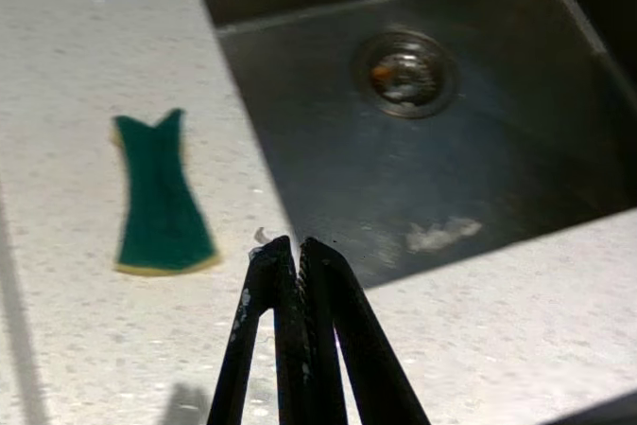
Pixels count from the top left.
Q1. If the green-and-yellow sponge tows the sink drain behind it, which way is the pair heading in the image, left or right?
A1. left

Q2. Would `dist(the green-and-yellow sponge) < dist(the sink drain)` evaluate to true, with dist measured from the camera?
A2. yes

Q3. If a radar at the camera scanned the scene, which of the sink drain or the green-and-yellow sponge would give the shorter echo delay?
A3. the green-and-yellow sponge

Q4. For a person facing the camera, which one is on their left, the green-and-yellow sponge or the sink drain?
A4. the sink drain

